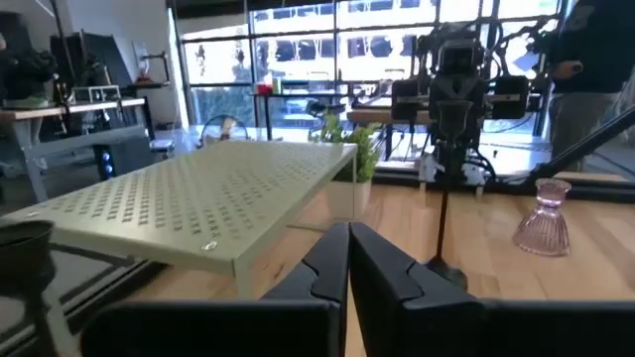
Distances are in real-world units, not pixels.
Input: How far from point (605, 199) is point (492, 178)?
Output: 0.19 meters.
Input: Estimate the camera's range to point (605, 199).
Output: 0.58 meters.
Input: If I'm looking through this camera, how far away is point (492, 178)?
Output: 0.65 meters.
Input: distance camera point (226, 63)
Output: 4.64 meters.
